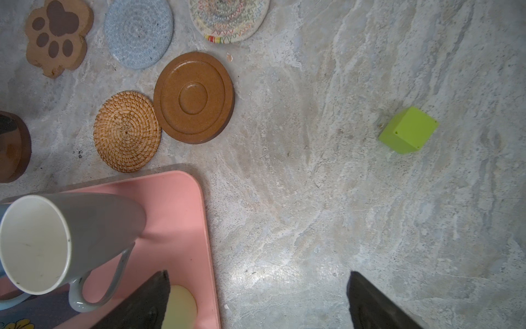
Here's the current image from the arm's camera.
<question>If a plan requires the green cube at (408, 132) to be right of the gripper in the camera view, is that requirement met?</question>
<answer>yes</answer>
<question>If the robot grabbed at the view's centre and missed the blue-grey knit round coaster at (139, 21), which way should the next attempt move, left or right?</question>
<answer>left</answer>
